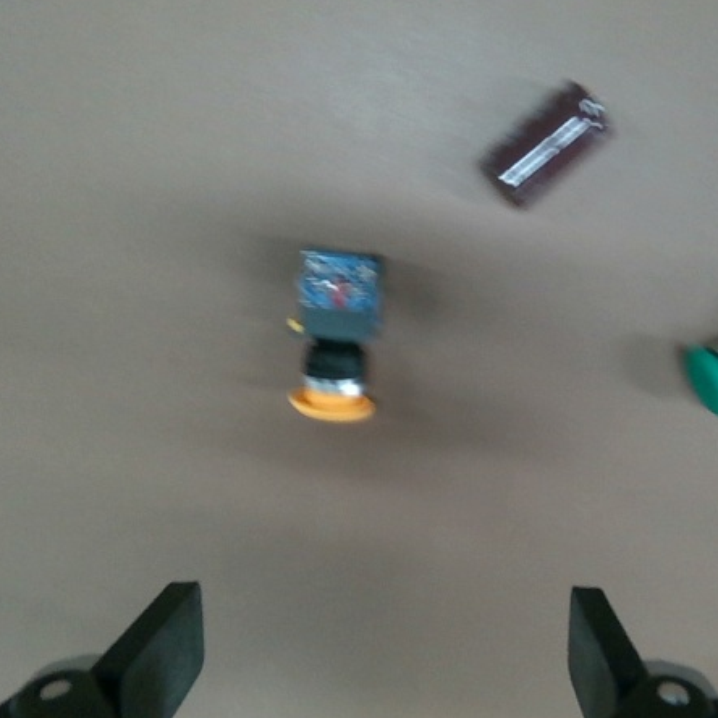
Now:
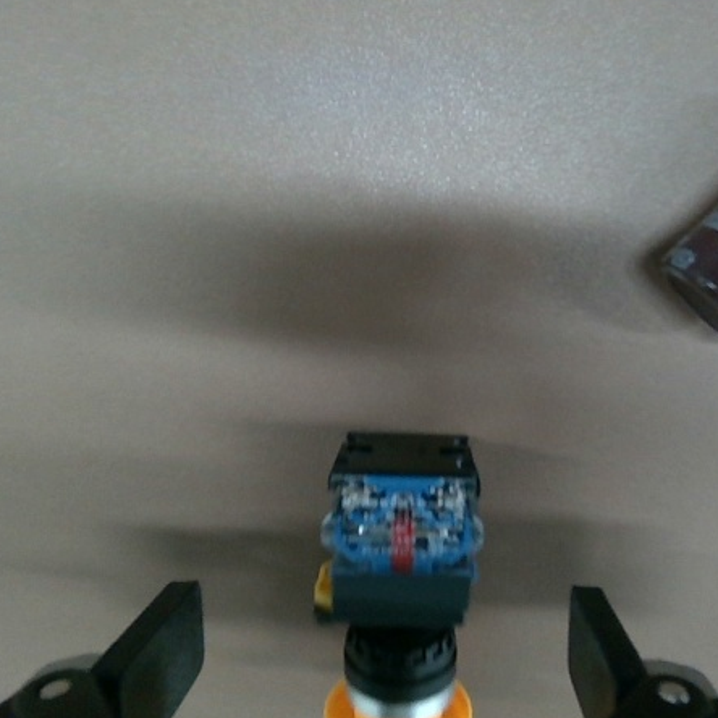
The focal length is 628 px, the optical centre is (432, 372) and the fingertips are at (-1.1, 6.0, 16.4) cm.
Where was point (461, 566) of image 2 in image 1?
[369, 308]
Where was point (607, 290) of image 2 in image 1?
[458, 177]
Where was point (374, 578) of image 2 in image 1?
[325, 310]
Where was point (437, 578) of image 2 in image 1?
[357, 313]
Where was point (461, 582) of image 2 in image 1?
[370, 318]
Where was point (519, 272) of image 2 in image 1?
[416, 166]
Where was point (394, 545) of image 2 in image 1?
[335, 293]
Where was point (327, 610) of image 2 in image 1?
[297, 331]
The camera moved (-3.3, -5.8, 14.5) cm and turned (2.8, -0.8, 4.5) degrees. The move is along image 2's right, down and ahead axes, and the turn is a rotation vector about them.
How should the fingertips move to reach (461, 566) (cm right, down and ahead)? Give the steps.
Same point in image 1: (369, 308)
Lens distortion: small
With the camera's turn undone = (369, 308) rotated by (-2.8, 0.8, -4.5) degrees = (374, 344)
Disparity in y = 344 − 566 = -222 px
Pixels from centre = 344 − 372 = -28 px
Depth = (focal length × move down − pixels from centre × move ahead) ÷ disparity = (628 × (-5.8) − (-28) × 14.5) ÷ (-222) = (-3642.4 − (-406)) ÷ (-222) = -3236.4 ÷ (-222) = 14.6 cm
Right of the camera = (x − centre x) × depth ÷ focal length = (461 − 432) × 14.6 ÷ 628 = 0.7 cm
Down from the camera = (y − centre y) × depth ÷ focal length = (566 − 372) × 14.6 ÷ 628 = 4.5 cm
From the fingertips = (right, down, depth) − fingertips = (0.7, 4.5, 14.6) − (-1.1, 6.0, 16.4) = (1.8, -1.5, -1.8) cm
Between the fingers? maybe
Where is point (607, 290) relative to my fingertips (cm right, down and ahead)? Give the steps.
Same point in image 1: (458, 177)
Lens distortion: small
With the camera's turn undone = (458, 177) rotated by (-2.8, 0.8, -4.5) degrees = (452, 208)
Disparity in x = 452 − 607 = -155 px
Pixels from centre = 452 − 432 = 20 px
Depth = (focal length × move right − pixels from centre × move ahead) ÷ disparity = (628 × (-3.3) − 20 × 14.5) ÷ (-155) = (-2072.4 − 290) ÷ (-155) = -2362.4 ÷ (-155) = 15.2 cm
Right of the camera = (x − centre x) × depth ÷ focal length = (607 − 432) × 15.2 ÷ 628 = 4.2 cm
Down from the camera = (y − centre y) × depth ÷ focal length = (290 − 372) × 15.2 ÷ 628 = -2.0 cm
From the fingertips = (right, down, depth) − fingertips = (4.2, -2.0, 15.2) − (-1.1, 6.0, 16.4) = (5.3, -8.0, -1.2) cm
Between the fingers? no
